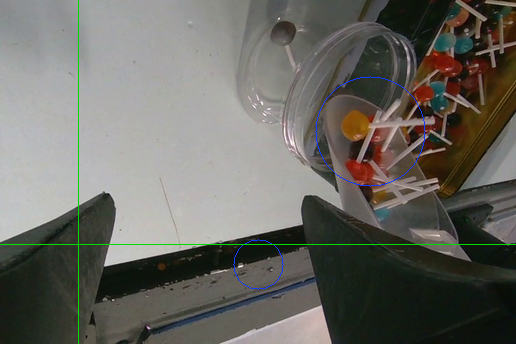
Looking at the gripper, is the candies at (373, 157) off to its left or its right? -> Right.
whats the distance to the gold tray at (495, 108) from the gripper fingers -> 309 millimeters.
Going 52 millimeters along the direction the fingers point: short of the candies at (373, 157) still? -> No.
